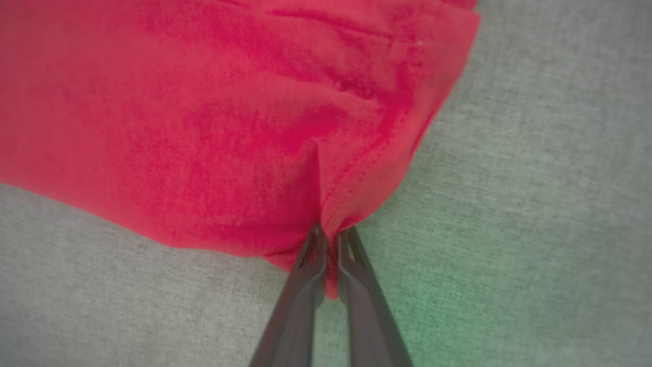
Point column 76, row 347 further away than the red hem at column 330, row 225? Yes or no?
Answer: Yes
